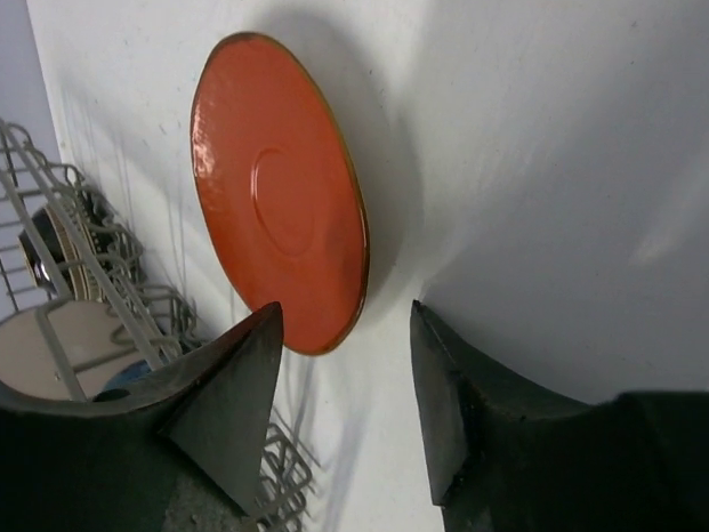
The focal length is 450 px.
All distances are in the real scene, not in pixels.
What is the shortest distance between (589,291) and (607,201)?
0.071 ft

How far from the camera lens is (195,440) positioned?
0.246ft

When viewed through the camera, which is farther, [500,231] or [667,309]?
[500,231]

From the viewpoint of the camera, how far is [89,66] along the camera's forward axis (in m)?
0.341

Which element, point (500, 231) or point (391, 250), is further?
point (391, 250)

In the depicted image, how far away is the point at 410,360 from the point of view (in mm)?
158

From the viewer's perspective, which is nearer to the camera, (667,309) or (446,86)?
(667,309)

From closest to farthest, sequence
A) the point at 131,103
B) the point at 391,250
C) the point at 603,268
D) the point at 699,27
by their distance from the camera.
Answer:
the point at 699,27
the point at 603,268
the point at 391,250
the point at 131,103

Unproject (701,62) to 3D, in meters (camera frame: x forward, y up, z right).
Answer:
(0.076, 0.036, 0.061)

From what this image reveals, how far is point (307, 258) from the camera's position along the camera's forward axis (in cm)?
17.1

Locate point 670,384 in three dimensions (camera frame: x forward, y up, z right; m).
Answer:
(0.095, -0.026, 0.068)

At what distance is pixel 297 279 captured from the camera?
18.0 cm

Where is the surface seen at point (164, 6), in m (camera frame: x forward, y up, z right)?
(0.220, 0.129, -0.094)

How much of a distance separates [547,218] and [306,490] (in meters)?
0.224

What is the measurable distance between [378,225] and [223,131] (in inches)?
3.22

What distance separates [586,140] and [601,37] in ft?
0.066

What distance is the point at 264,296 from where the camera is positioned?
200 mm

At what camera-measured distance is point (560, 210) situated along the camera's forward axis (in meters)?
0.103

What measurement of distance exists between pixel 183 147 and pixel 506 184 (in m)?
0.199

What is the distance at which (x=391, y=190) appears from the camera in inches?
5.56

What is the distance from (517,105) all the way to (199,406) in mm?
93

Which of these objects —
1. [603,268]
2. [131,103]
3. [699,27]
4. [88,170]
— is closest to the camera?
[699,27]

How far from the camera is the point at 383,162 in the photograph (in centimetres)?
14.0
